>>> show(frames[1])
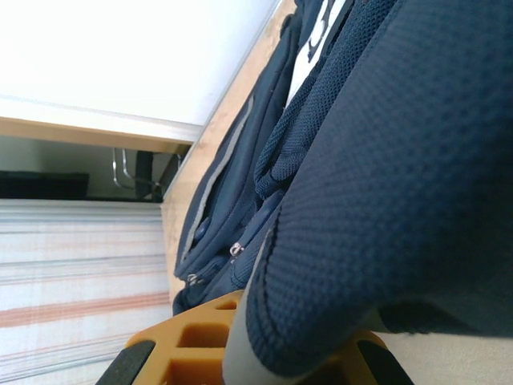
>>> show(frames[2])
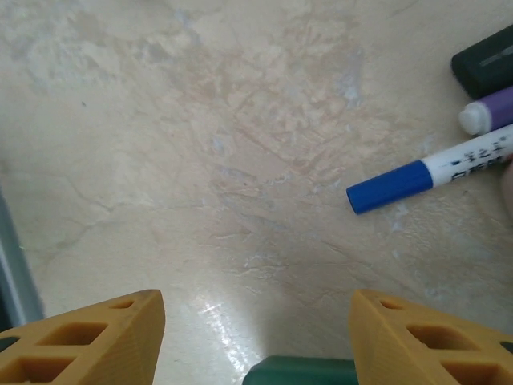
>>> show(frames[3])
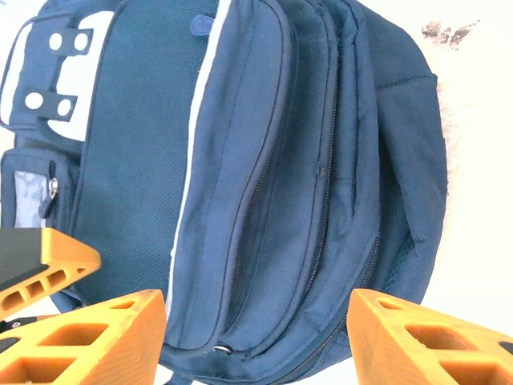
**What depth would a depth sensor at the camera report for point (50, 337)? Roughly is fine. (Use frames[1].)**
It's roughly 67 cm from the lens.

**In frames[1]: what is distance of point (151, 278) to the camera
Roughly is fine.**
Roughly 82 cm from the viewpoint.

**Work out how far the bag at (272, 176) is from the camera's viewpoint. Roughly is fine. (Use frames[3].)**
Close to 18 cm.

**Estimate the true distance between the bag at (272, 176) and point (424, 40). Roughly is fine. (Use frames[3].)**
They're about 15 cm apart.

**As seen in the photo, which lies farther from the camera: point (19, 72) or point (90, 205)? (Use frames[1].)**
Point (90, 205) is the farther one.

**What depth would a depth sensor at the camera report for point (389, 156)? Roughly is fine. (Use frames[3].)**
Approximately 17 cm.

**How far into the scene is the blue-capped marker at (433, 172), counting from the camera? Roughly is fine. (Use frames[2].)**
I'd estimate 13 cm.

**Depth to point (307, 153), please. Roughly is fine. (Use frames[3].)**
I'd estimate 17 cm.

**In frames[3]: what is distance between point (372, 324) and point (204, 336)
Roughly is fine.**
approx 13 cm

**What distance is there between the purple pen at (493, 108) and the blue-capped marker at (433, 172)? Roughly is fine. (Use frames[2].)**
approx 4 cm

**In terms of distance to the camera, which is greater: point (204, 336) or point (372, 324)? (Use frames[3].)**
Point (204, 336) is the more distant one.

